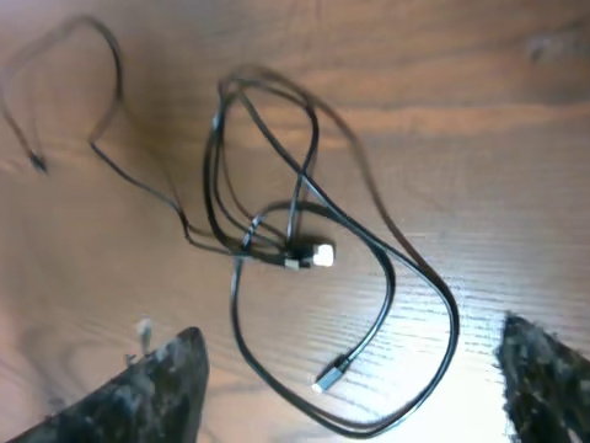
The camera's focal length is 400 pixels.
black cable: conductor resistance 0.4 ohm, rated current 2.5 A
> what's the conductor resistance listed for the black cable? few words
0.4 ohm
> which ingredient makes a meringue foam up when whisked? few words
Egg whites
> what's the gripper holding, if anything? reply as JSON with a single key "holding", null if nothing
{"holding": null}
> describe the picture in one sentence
Thin black cabling with small connectors lies loosely on a brown wooden surface, with two dark speckled gripper fingers at the bottom corners.
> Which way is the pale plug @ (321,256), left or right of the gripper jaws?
left
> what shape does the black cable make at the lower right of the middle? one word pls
Loop
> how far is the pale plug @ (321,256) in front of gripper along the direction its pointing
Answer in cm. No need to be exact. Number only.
17
